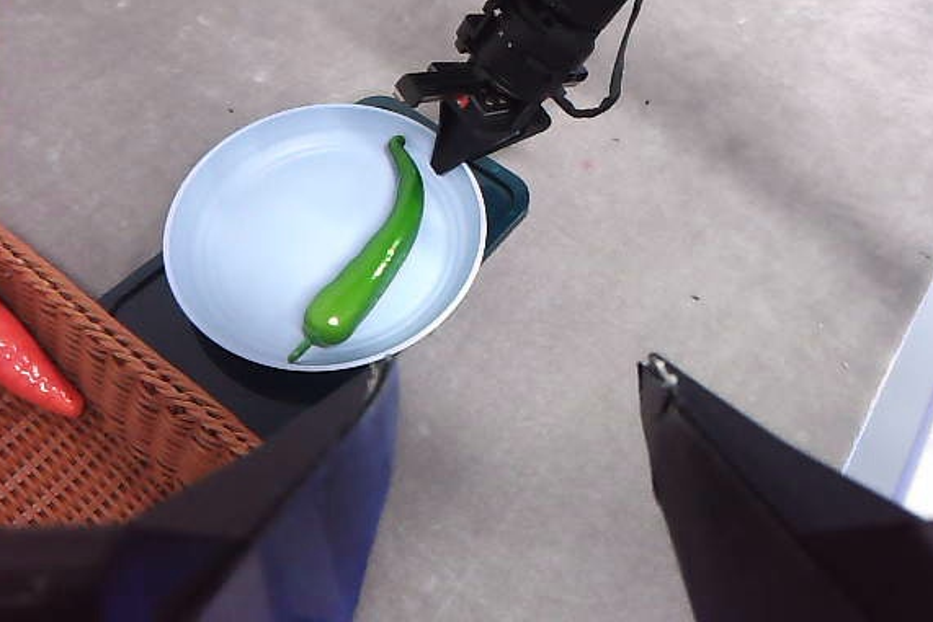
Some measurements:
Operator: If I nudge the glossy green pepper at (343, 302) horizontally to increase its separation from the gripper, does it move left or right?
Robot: left
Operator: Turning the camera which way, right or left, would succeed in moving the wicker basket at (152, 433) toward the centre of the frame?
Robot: left
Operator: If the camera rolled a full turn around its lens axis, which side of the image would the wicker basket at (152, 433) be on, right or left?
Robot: left
